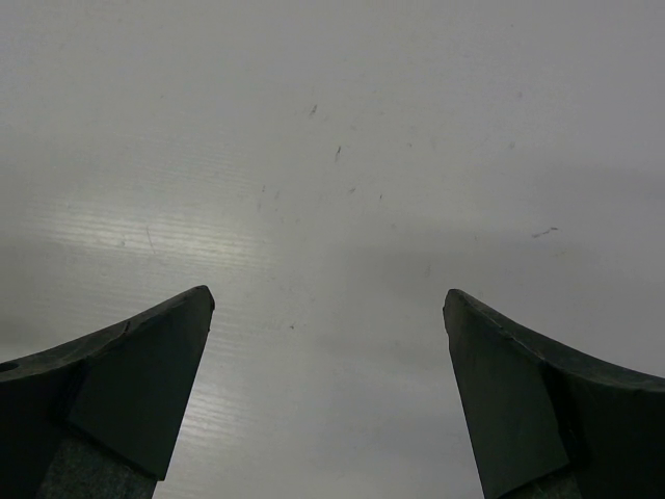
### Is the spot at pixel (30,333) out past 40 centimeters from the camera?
no

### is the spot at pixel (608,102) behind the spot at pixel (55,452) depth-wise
yes

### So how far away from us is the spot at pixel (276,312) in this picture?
26.7 centimeters

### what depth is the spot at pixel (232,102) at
29.1 centimeters

